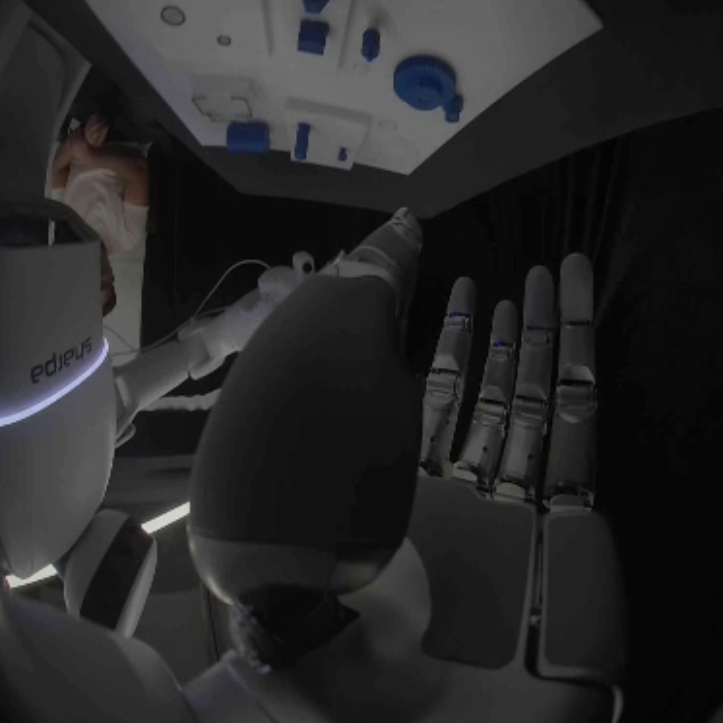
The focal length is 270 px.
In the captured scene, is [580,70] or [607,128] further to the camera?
[607,128]

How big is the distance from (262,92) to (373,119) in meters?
0.129

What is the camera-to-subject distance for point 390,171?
1.336 ft

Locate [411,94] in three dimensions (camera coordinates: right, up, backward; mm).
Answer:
(39, 187, -179)

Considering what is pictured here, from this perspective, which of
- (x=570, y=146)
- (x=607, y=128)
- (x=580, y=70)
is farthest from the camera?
(x=570, y=146)

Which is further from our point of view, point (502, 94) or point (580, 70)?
point (502, 94)

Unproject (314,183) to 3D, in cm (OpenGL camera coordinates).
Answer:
(-10.8, 30.4, -51.6)

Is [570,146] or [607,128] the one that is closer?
[607,128]

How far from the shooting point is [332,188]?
0.541 metres

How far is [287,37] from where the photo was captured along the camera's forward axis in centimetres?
14.3

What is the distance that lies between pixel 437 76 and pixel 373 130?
13.5 cm

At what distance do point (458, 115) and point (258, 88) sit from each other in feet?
0.694

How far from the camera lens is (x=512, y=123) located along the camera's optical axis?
0.681ft

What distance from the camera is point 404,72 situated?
0.161 metres

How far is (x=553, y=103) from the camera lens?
0.157 meters

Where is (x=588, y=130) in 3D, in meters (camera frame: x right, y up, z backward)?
(0.239, 0.194, -0.166)

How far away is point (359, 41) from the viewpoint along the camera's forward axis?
0.146 m

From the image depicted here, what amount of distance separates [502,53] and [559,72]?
2.19 inches

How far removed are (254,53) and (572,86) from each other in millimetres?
285

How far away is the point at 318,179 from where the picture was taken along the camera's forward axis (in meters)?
0.491

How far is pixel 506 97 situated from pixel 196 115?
37.1cm

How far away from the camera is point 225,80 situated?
0.615 ft

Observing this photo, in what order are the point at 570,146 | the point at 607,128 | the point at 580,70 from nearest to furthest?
the point at 580,70 < the point at 607,128 < the point at 570,146
